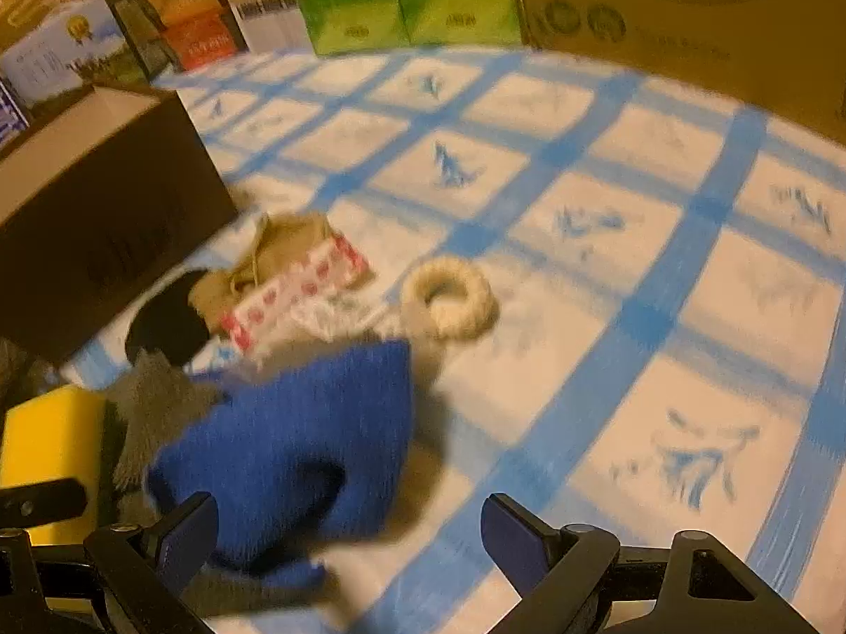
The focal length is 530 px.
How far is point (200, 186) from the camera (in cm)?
36.0
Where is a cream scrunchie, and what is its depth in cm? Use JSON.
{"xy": [454, 275], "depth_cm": 26.2}
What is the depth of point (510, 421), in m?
0.230
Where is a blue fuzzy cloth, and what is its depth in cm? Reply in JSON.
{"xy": [302, 452], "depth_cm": 19.0}
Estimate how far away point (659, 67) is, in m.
0.355
